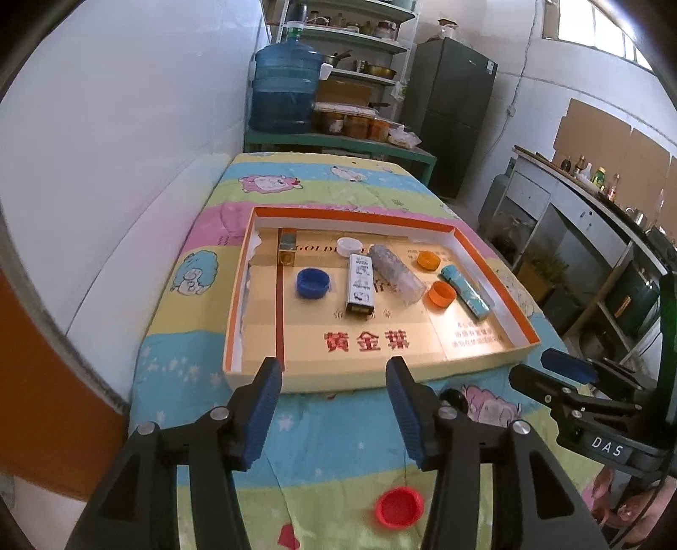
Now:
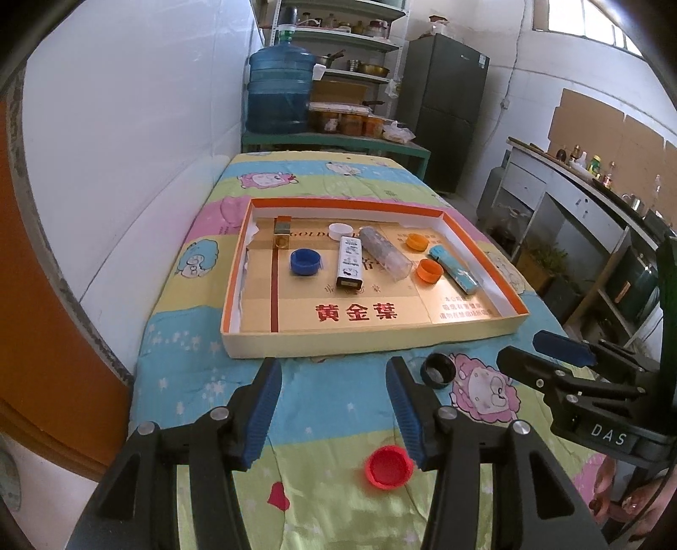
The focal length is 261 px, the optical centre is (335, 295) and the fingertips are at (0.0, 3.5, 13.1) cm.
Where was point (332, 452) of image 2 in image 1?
[343, 493]
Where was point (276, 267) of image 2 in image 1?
[281, 286]
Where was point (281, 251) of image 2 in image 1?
[286, 269]
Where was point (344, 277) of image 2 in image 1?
[355, 302]
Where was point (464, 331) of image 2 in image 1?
[476, 361]
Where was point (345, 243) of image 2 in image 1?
[355, 262]
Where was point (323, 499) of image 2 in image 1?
[333, 538]
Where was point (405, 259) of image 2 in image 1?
[417, 281]
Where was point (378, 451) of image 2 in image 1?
[388, 491]
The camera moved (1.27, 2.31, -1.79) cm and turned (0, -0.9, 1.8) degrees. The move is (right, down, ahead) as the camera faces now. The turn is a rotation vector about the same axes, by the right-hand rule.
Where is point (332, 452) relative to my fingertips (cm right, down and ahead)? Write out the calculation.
Match in image 1: (343, 493)
Lens distortion: too large to triangulate
Estimated depth ≈ 14.7 cm
Right of the camera ≈ -0.1 cm
Down from the camera ≈ 10.2 cm
From the fingertips = (right, down, depth) - fingertips = (-0.1, 10.2, 14.7) - (0.0, 3.5, 13.1) = (-0.1, 6.7, 1.6) cm
Would the fingertips close on that exact spot? no
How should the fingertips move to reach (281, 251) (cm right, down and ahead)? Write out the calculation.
Match in image 1: (286, 269)
Lens distortion: small
With the camera's turn undone = (286, 269) rotated by (0, 0.9, -1.8) degrees = (289, 271)
Disparity in y = 271 - 251 = 20 px
Pixels from centre = 271 - 295 = -24 px
Depth = (focal length · move down - pixels from centre · move ahead) / disparity = (261 · 2.31 - (-24) · (-1.79)) / 20 = (602.91 - 42.96) / 20 = 559.95 / 20 = 28.0 cm
Right of the camera = (x - centre x) · depth / focal length = (281 - 335) · 28.0 / 261 = -5.8 cm
Down from the camera = (y - centre y) · depth / focal length = (251 - 295) · 28.0 / 261 = -4.7 cm
From the fingertips = (right, down, depth) - fingertips = (-5.8, -4.7, 28.0) - (0.0, 3.5, 13.1) = (-5.8, -8.2, 14.9) cm
Would the fingertips close on that exact spot? no
